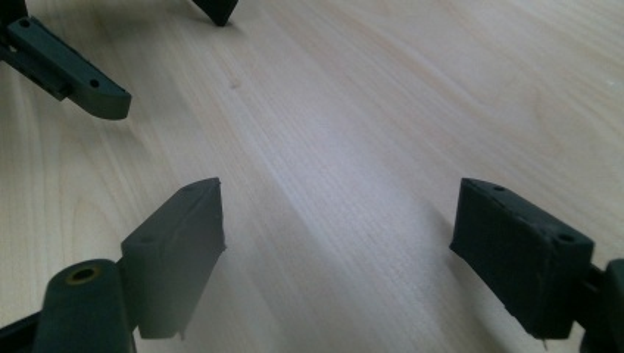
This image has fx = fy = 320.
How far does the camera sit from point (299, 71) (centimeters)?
It's roughly 15.4 cm from the lens.
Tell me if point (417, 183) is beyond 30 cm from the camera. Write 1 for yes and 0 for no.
0
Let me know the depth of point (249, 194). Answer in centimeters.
It's about 12.4 cm away.
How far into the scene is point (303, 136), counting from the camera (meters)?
About 0.135 m.
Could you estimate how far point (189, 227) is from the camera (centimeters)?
Estimated at 7.1 cm.
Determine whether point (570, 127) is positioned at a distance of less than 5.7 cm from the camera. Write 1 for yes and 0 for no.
0
